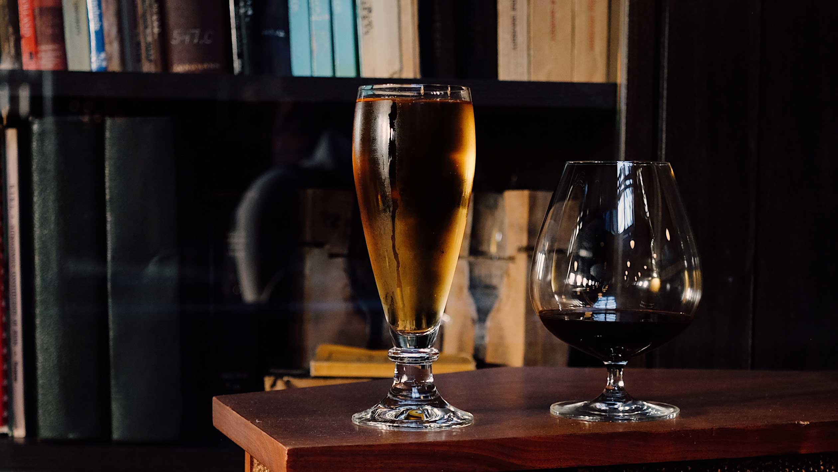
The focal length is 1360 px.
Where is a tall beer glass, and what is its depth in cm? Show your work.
Pixel: (412, 230)
Endpoints: (412, 427), (415, 85)
Apparent span = sqrt((415 - 412)^2 + (427 - 85)^2) = 342 px
Real span ≈ 19.0 cm
Depth = focal length * real span / apparent span = 1360 * 19.0 / 342 = 75.6 cm
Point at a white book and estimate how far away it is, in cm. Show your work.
Pixel: (13, 282)
Endpoints: (11, 128), (18, 435)
Apparent span = sqrt((18 - 11)^2 + (435 - 128)^2) = 307 px
Real span ≈ 26.6 cm
Depth = focal length * real span / apparent span = 1360 * 26.6 / 307 = 117.8 cm
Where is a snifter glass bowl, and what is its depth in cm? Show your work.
Pixel: (615, 274)
Endpoints: (613, 420), (618, 164)
Apparent span = sqrt((618 - 613)^2 + (420 - 164)^2) = 256 px
Real span ≈ 14.5 cm
Depth = focal length * real span / apparent span = 1360 * 14.5 / 256 = 77.0 cm
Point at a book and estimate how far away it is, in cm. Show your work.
Pixel: (142, 278)
Endpoints: (137, 119), (147, 438)
Apparent span = sqrt((147 - 137)^2 + (438 - 119)^2) = 319 px
Real span ≈ 27.3 cm
Depth = focal length * real span / apparent span = 1360 * 27.3 / 319 = 116.4 cm
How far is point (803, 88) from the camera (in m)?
1.16
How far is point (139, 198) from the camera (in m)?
1.16
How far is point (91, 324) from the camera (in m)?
1.17
